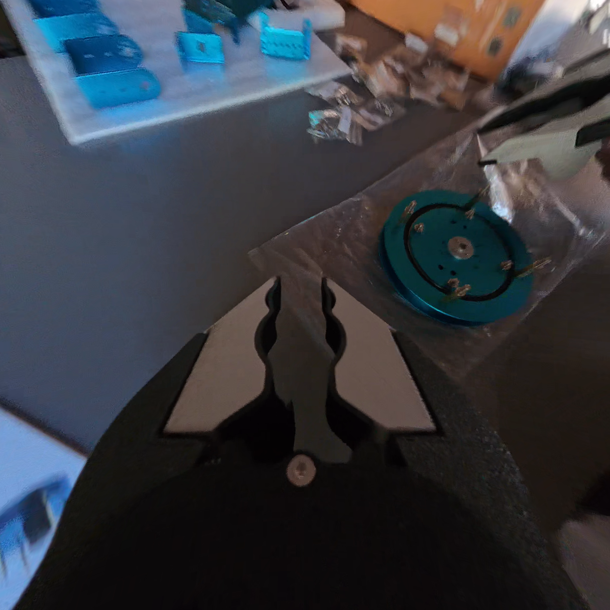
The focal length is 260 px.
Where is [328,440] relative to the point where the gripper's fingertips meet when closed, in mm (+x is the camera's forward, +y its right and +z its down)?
(10, 15, 101)

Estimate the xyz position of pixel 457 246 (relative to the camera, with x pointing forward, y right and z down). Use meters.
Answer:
(0.198, 0.117, -0.045)

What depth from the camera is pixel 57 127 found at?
23.4cm

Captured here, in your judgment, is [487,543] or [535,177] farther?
[535,177]

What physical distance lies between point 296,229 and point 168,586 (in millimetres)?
212

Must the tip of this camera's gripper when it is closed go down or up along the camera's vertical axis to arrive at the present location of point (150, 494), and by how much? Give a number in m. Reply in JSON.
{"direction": "down", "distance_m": 0.050}

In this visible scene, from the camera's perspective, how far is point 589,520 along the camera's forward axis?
162 mm

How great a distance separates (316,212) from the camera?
0.758 feet

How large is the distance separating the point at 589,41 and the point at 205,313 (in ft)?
2.440

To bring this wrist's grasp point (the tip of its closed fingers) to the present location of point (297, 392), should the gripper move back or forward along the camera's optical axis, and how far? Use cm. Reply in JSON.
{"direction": "forward", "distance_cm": 1.9}

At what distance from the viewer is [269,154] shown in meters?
0.251

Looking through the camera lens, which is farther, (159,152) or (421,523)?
(159,152)

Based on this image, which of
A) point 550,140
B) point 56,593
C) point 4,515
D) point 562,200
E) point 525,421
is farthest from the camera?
point 562,200

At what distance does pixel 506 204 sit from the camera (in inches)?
10.26

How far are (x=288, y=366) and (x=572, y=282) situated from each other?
26.7 centimetres

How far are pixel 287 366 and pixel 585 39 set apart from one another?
0.727 metres

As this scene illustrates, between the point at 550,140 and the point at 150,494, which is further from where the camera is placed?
the point at 550,140

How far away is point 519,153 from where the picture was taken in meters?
0.222

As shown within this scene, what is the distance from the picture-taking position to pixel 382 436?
0.206 ft

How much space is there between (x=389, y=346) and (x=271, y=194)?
19.4cm

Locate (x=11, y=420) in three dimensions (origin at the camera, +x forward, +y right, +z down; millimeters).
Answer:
(146, -167, 66)

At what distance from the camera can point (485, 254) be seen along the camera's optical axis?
0.202 metres

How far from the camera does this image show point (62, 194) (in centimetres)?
20.8

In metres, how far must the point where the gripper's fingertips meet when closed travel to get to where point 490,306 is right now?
0.138

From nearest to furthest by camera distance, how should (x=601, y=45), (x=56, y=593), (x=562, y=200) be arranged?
1. (x=56, y=593)
2. (x=562, y=200)
3. (x=601, y=45)

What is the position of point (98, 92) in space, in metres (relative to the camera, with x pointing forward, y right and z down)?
(0.233, -0.188, -0.193)

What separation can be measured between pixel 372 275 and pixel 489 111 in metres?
0.296
